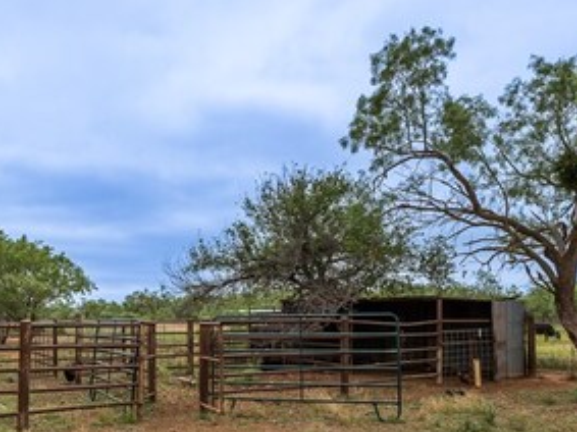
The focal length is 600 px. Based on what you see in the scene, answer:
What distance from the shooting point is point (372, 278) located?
15923 millimetres

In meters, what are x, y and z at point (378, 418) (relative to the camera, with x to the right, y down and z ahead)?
(1.18, 2.75, 8.06)

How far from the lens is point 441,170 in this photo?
1461cm

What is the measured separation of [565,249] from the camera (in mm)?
14719

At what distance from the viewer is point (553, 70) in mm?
14164

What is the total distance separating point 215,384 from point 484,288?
637 inches

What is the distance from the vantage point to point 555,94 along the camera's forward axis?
14.1m

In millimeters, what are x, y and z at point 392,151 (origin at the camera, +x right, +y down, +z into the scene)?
(2254, -1371, 14700)

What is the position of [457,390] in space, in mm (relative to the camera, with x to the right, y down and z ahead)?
(3317, 3551, 12377)

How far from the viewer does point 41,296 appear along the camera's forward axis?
1876 cm

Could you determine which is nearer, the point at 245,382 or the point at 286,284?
the point at 245,382

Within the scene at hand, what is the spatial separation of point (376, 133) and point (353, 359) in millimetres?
5686

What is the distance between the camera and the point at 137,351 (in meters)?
7.51

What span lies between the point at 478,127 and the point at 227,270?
6988 millimetres

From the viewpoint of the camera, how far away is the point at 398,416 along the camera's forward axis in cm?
822

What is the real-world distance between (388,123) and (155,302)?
1546 centimetres

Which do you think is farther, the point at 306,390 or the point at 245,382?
the point at 306,390

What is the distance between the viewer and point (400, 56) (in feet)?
47.5

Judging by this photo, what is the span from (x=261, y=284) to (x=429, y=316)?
4.41m

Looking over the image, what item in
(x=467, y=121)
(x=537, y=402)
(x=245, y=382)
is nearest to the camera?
(x=245, y=382)

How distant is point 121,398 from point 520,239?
9991 millimetres

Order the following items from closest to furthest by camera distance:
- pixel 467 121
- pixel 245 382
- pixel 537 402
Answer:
1. pixel 245 382
2. pixel 537 402
3. pixel 467 121

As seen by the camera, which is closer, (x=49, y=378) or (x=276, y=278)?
(x=49, y=378)
